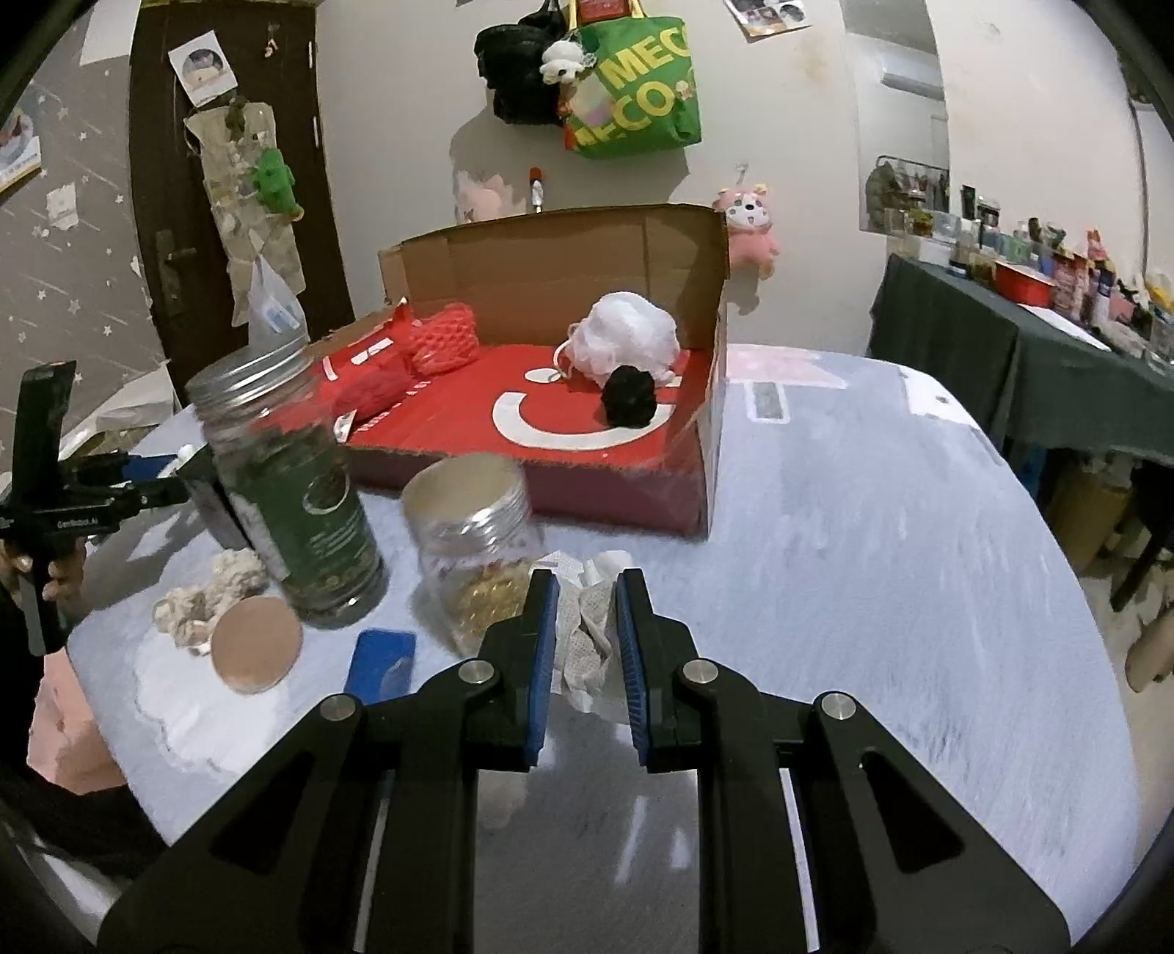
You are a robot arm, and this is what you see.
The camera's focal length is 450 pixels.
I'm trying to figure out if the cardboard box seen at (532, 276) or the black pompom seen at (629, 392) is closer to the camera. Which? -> Pretty sure it's the black pompom.
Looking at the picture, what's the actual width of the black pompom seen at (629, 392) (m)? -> 0.034 metres, roughly.
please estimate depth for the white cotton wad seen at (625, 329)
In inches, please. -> Approximately 12.9 inches.
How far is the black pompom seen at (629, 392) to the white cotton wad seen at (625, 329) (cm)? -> Straight line: 6.7 centimetres.
